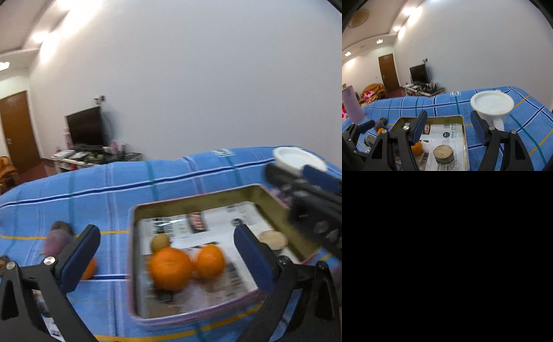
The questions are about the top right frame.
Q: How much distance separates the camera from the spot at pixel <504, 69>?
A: 2.6 feet
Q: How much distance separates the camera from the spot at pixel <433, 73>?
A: 5.6 feet
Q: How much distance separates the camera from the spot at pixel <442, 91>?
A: 5.3 feet
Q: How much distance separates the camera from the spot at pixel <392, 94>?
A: 10.6 feet
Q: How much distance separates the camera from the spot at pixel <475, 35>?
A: 2.9 feet
